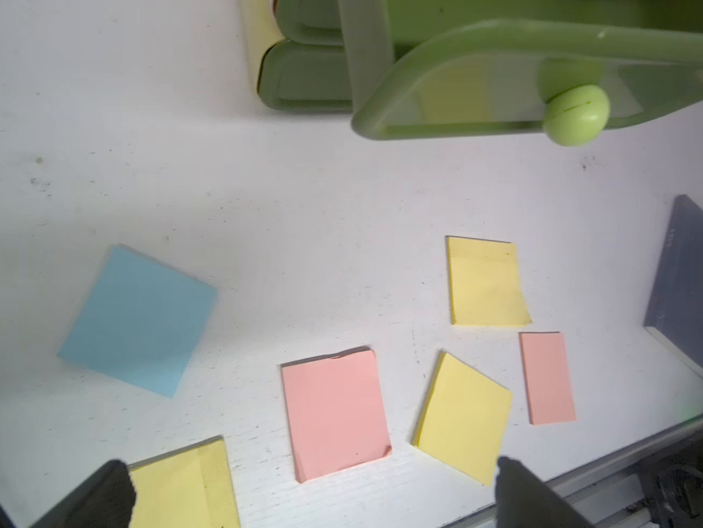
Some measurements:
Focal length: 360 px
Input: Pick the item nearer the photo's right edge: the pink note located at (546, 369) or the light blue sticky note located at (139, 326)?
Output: the pink note
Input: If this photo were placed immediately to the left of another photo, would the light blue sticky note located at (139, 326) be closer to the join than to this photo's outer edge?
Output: no
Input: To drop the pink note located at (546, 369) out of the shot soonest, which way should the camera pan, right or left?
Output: left
